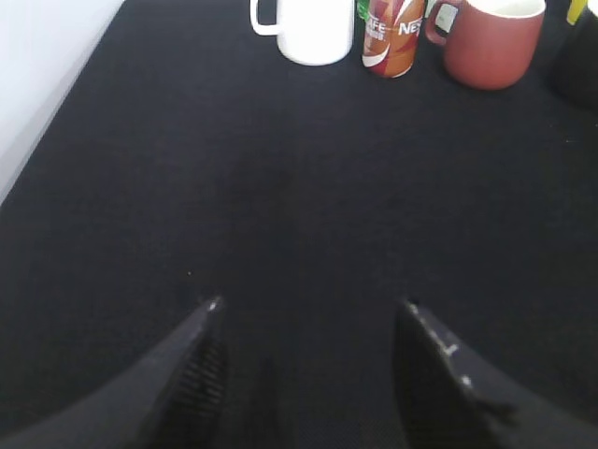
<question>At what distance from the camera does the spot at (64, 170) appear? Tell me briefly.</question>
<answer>Approximately 412 mm.</answer>
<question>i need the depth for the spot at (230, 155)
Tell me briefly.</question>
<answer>424 mm, roughly.</answer>
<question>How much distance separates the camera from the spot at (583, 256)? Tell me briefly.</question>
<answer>Close to 348 mm.</answer>
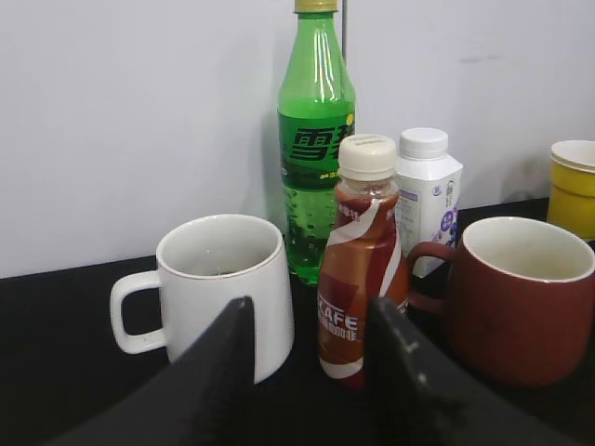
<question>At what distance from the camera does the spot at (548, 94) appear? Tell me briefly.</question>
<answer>Approximately 501 mm.</answer>
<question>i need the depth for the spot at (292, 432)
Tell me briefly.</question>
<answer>264 mm, roughly.</answer>
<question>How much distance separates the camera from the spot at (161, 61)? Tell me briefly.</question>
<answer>Close to 379 mm.</answer>
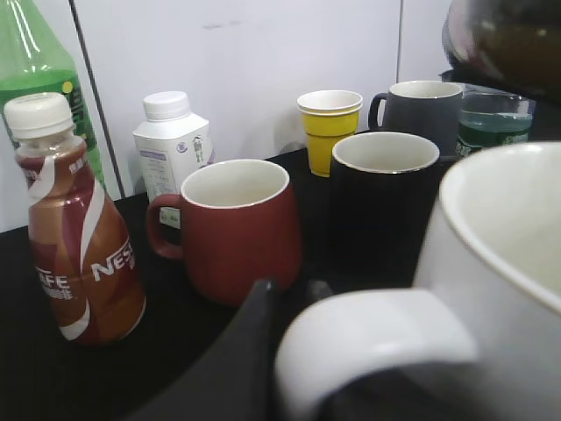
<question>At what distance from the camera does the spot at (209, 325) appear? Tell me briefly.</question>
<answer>Approximately 288 mm.</answer>
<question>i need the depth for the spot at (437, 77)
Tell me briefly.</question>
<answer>677 mm, roughly.</answer>
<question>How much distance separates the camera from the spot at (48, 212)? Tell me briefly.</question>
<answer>Close to 247 mm.</answer>
